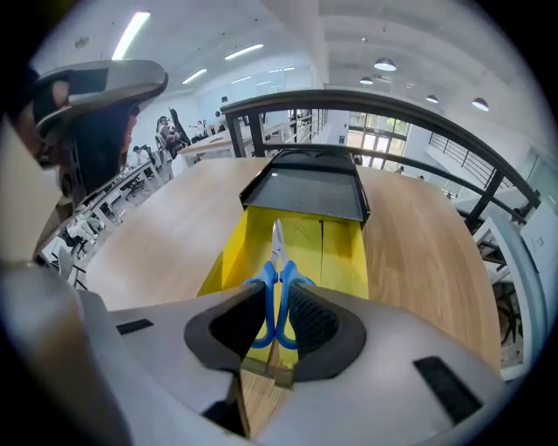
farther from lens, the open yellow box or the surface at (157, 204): The surface at (157, 204)
